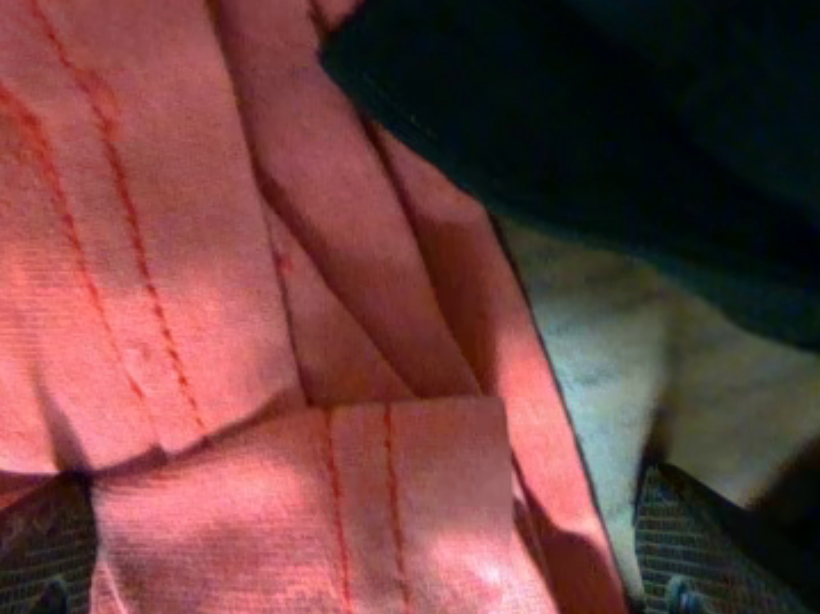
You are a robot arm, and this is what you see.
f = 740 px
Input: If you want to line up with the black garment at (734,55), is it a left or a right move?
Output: Right, no doubt.
